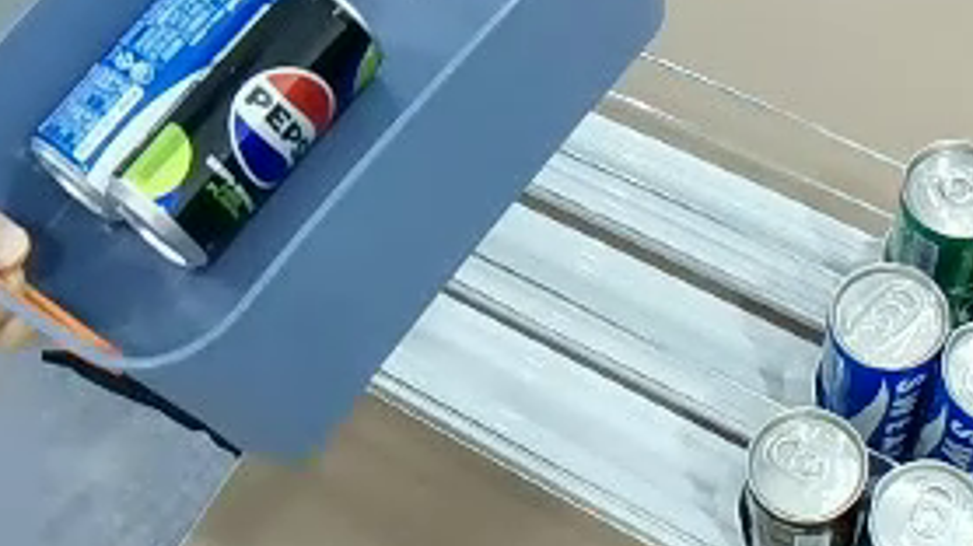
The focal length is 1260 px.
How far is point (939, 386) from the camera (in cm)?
52.1
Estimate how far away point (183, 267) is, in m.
0.514
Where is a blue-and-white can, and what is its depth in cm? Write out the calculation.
Position in the image: (890, 309)
Endpoints: (826, 342), (937, 373)
Size in pixels = √((937 - 826)² + (373 - 342)²) = 115 px
Real size ≈ 5.0 cm
Depth = focal length · real size / size in pixels = 1260 · 5.0 / 115 = 54.8 cm
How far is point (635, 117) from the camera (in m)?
0.749
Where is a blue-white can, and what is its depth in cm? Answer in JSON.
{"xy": [127, 96], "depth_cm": 49.7}
